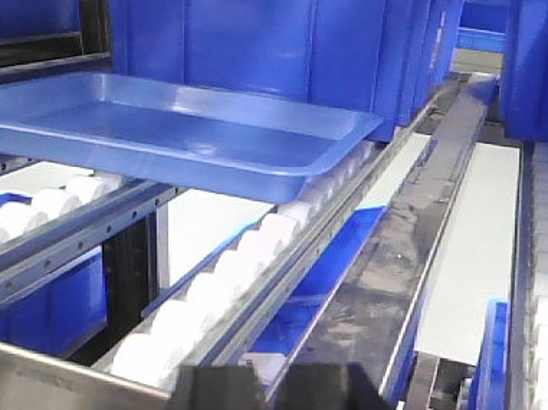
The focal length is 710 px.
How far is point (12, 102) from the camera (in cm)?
63.8
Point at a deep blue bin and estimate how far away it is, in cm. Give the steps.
Location: (315, 26)
Endpoints: (111, 21), (414, 49)
Size in pixels = √((414 - 111)² + (49 - 21)²) = 304 px
Real size ≈ 31.9 cm
Distance from the camera = focal length × real size / size in pixels = 710 × 31.9 / 304 = 74.5 cm
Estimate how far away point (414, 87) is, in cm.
72.4
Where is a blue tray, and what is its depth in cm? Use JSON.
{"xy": [232, 143], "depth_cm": 63.9}
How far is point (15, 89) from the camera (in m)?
0.645
